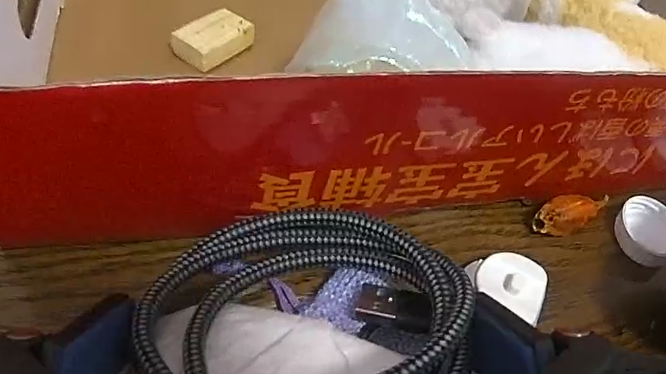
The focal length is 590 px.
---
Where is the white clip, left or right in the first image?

Right

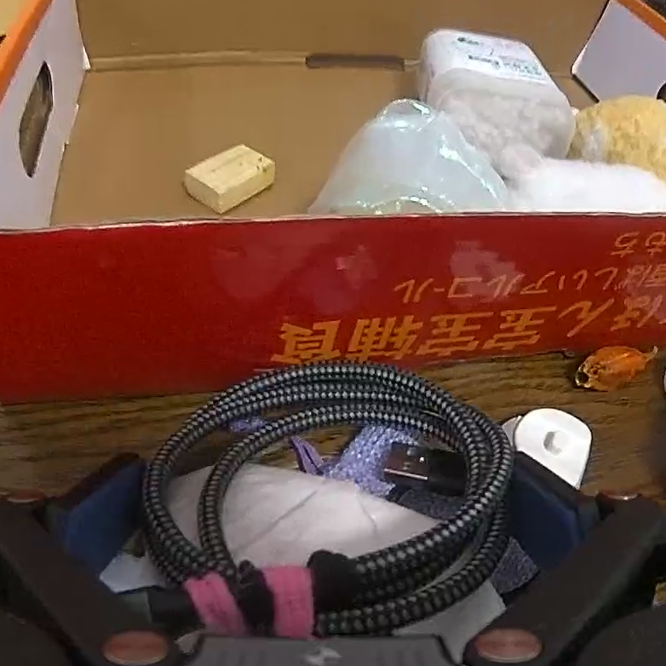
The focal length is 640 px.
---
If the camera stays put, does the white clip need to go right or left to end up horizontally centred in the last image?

Left

